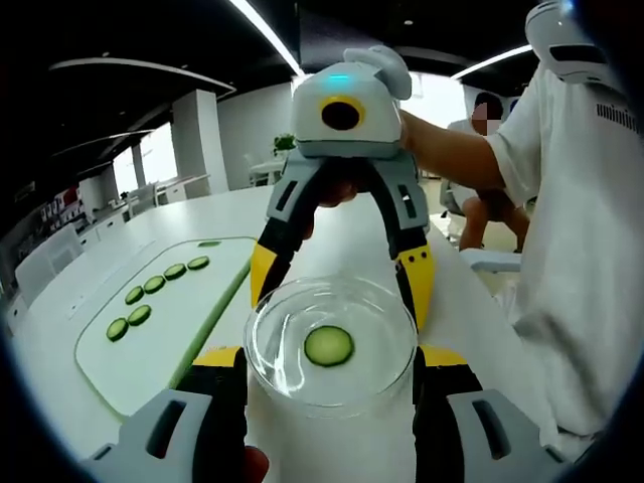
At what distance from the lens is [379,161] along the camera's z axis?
0.149m

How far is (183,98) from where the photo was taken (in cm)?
273.4

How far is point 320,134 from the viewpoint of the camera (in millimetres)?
129

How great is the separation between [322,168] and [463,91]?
582.4cm

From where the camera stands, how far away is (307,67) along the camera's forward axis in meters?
0.560

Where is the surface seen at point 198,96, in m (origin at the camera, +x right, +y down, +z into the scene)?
(-2.544, -2.922, 2.792)

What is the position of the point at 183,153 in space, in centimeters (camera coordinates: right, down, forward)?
(-295.3, -187.3, 328.5)

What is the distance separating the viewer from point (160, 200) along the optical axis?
2.215 meters

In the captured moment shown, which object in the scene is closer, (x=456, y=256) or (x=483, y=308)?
(x=483, y=308)

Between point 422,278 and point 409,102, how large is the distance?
203.15 inches

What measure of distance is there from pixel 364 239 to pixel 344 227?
2.01 inches

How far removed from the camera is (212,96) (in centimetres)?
319.7

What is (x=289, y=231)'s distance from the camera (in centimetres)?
15.3

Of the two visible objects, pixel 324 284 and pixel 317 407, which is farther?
pixel 324 284

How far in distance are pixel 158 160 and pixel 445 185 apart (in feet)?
19.194

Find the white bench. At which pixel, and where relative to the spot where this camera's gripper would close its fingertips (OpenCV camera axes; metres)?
[342,236], offset (0.021, -0.062, 0.164)

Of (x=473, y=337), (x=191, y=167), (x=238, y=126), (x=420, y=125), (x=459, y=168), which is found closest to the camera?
(x=473, y=337)

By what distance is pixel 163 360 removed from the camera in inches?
4.23
